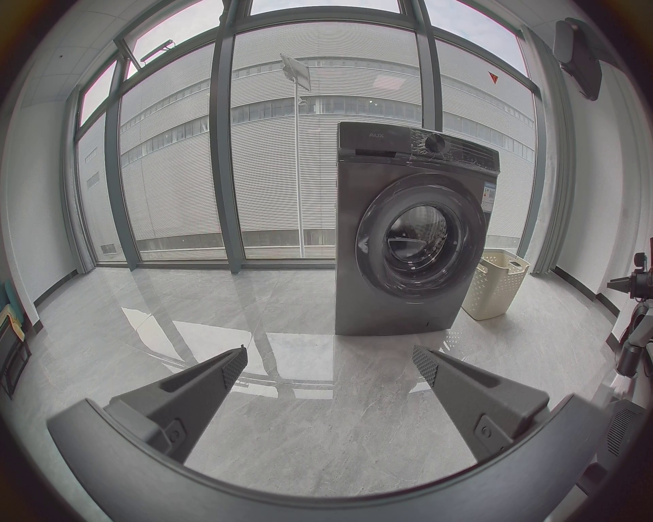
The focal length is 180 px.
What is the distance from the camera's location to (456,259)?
58.5cm

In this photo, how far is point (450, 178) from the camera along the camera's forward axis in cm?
45.9

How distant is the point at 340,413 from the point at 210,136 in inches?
63.99

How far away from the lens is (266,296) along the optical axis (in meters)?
1.064

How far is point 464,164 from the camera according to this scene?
427 mm

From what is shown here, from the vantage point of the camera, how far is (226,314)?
899 mm

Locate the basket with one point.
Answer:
(495, 283)

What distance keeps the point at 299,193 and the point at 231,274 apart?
0.830m

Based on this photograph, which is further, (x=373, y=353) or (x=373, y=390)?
(x=373, y=353)

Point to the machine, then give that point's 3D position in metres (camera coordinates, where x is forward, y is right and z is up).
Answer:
(414, 231), at (0.597, 0.322, 0.105)

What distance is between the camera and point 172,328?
2.474ft

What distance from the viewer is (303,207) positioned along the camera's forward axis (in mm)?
1276

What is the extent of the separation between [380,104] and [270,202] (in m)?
1.065

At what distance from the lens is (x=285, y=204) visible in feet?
4.146

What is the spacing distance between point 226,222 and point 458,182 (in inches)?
52.96

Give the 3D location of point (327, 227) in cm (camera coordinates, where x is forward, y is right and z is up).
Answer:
(134.2, 1.2, 25.0)

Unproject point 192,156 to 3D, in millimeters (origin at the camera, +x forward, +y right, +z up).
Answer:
(1059, -1052, 819)

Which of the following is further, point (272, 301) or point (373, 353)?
point (272, 301)

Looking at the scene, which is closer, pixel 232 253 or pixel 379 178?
pixel 379 178
